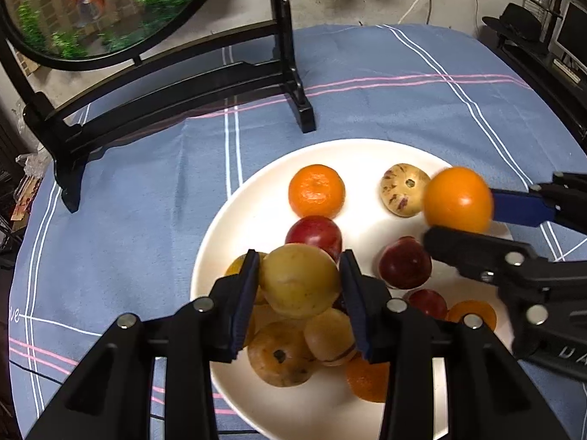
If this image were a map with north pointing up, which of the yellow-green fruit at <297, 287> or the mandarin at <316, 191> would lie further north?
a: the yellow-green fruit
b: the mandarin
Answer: b
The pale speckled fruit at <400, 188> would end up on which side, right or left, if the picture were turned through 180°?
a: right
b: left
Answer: b
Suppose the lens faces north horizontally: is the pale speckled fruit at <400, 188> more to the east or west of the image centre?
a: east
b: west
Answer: a
